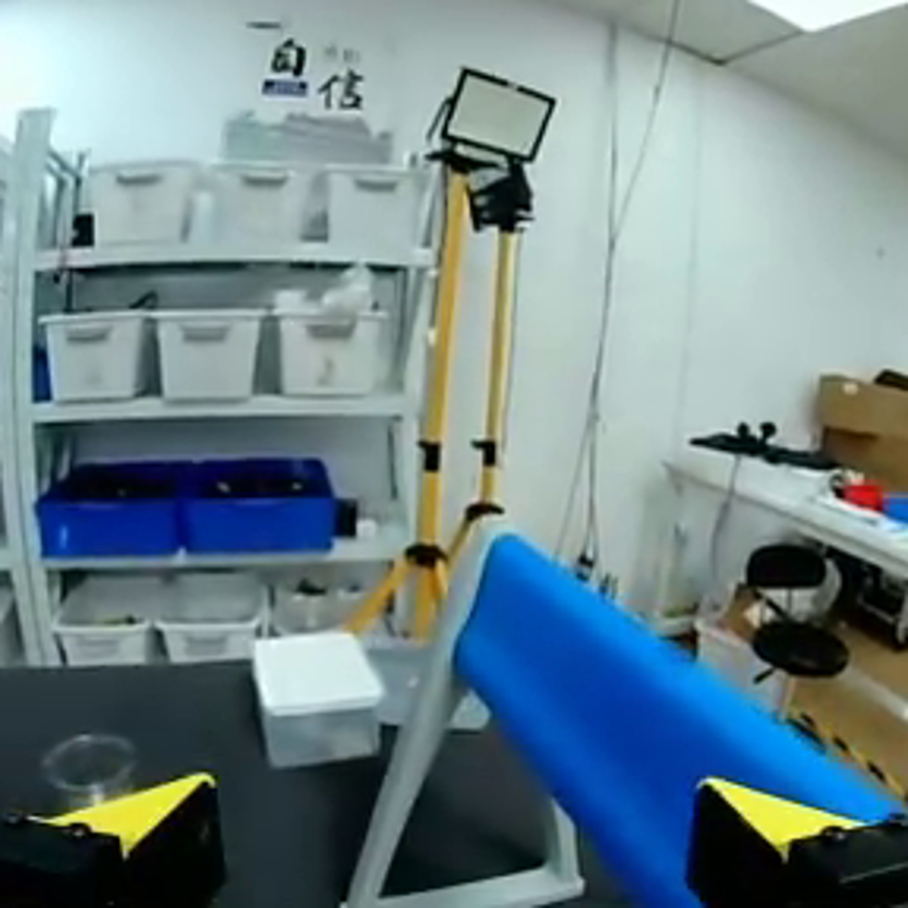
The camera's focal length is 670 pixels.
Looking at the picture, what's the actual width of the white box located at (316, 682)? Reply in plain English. The white box located at (316, 682) is approximately 10.5 cm in width.
